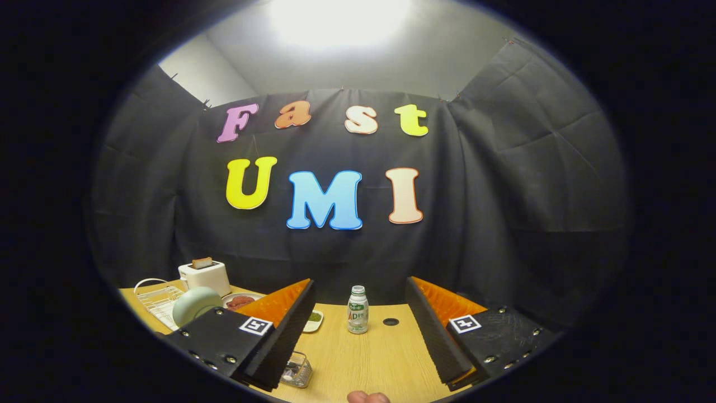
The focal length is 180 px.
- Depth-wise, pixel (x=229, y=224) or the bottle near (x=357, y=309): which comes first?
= bottle near (x=357, y=309)
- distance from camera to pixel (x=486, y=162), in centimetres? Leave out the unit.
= 69.1
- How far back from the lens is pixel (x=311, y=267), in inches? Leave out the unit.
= 30.3
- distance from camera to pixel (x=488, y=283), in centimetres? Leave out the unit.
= 59.0
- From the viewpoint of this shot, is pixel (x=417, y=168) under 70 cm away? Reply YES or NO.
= NO
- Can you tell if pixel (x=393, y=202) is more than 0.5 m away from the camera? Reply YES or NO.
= YES
